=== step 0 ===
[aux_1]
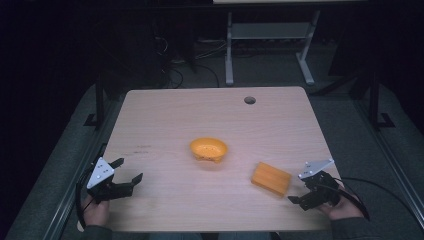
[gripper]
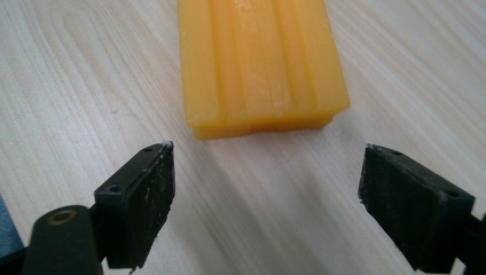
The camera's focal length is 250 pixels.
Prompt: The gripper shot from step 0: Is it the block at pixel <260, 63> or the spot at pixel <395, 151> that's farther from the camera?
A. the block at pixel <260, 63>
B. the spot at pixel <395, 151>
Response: A

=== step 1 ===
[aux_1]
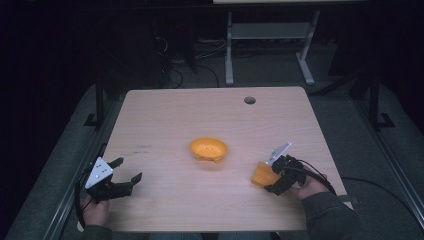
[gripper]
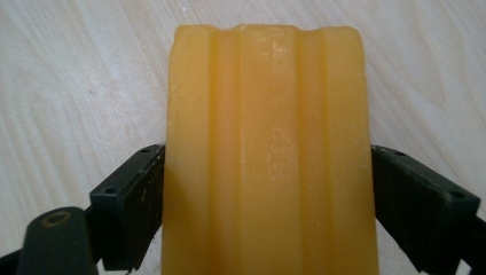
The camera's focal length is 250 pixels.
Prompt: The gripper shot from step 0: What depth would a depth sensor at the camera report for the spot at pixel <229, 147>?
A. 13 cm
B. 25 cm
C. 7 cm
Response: A

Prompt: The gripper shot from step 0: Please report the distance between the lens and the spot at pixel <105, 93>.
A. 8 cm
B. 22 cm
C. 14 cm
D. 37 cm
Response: C

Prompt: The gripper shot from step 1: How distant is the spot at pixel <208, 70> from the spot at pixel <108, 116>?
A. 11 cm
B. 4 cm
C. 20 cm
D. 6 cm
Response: D

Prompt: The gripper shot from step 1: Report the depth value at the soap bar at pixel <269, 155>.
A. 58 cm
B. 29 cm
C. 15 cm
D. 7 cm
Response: D

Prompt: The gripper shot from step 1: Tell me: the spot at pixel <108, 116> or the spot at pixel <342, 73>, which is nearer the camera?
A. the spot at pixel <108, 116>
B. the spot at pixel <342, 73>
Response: B

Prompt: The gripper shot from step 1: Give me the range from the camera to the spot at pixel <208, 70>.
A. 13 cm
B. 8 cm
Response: B

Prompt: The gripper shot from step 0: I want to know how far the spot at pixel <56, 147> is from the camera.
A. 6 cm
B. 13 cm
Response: B

